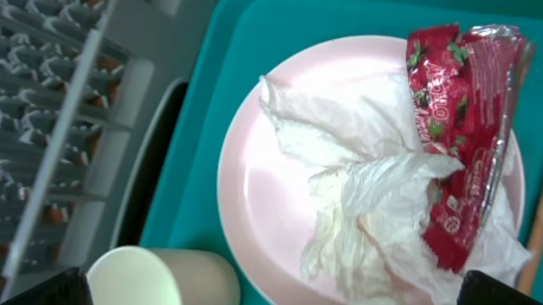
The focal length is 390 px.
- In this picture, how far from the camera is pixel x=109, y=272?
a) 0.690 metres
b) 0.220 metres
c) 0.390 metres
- b
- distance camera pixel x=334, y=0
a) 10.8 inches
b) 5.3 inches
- a
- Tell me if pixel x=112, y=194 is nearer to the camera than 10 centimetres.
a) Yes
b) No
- b
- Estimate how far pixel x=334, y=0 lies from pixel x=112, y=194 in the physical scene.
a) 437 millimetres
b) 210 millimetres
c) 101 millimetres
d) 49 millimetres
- b
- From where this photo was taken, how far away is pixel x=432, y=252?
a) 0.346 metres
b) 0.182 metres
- b
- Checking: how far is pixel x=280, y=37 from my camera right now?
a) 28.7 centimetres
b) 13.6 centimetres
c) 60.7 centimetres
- a
